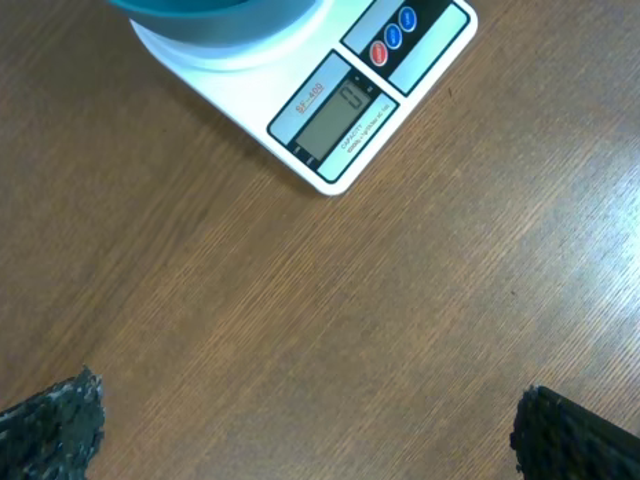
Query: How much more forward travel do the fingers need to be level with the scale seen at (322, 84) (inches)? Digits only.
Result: 9.0
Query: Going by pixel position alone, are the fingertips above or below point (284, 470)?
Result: Above.
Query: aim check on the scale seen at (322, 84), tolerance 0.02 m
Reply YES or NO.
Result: NO.
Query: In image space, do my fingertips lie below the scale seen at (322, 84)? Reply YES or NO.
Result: YES.
